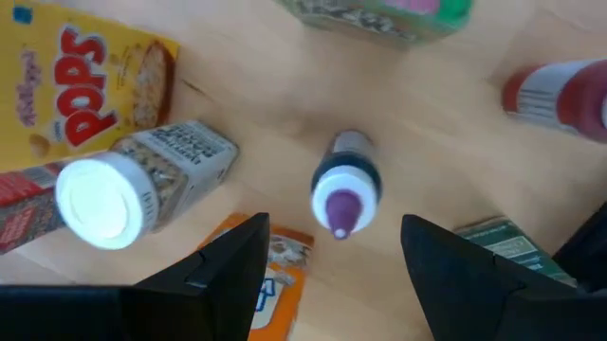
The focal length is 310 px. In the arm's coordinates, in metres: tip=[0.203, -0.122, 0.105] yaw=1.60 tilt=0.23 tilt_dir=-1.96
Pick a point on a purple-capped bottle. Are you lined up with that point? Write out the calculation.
Purple-capped bottle: pixel (346, 180)
Where the gripper would land: (339, 211)
Gap right in the picture ≈ 0.001 m
Gap up in the picture ≈ 0.011 m
Picture right, in the arm's axes = (cos(yaw), sin(yaw)) = (cos(1.60), sin(1.60)) = (-0.029, 1.000)
Picture up, in the arm's axes = (-sin(yaw), cos(yaw)) = (-1.000, -0.029)
Move = gap right · picture right + gap up · picture up = 0.001 · (-0.029, 1.000) + 0.011 · (-1.000, -0.029) = (-0.011, 0.001) m
New position = tip + move = (0.203, -0.122) + (-0.011, 0.001) = (0.192, -0.121) m
Distance to move = √((-0.011)² + 0.001²) = 0.011 m
Lined up (within 0.02 m)? 0.011 < 0.02, so yes
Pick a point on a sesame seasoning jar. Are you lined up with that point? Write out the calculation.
Sesame seasoning jar: pixel (127, 188)
Where the gripper would land: (339, 211)
Gap right in the picture ≈ -0.092 m
Gap up in the picture ≈ 0.007 m
Picture right, in the arm's axes = (cos(yaw), sin(yaw)) = (cos(1.60), sin(1.60)) = (-0.029, 1.000)
Picture up, in the arm's axes = (-sin(yaw), cos(yaw)) = (-1.000, -0.029)
Move = gap right · picture right + gap up · picture up = -0.092 · (-0.029, 1.000) + 0.007 · (-1.000, -0.029) = (-0.004, -0.092) m
New position = tip + move = (0.203, -0.122) + (-0.004, -0.092) = (0.199, -0.214) m
Distance to move = √((-0.004)² + (-0.092)²) = 0.092 m
Lined up (within 0.02 m)? 0.092 ≥ 0.02, so no
